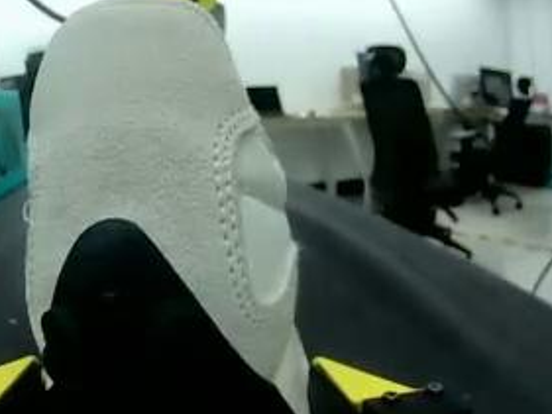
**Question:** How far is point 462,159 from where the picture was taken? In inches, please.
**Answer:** Approx. 86.5 inches.

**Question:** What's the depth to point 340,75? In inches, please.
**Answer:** Approx. 134.5 inches.

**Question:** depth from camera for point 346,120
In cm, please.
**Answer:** Approx. 290.0 centimetres.

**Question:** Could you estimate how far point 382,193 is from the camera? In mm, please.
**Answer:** Approx. 2072 millimetres.

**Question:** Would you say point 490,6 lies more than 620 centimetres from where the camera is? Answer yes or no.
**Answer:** No.

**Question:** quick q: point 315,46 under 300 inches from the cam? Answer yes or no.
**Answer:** Yes.

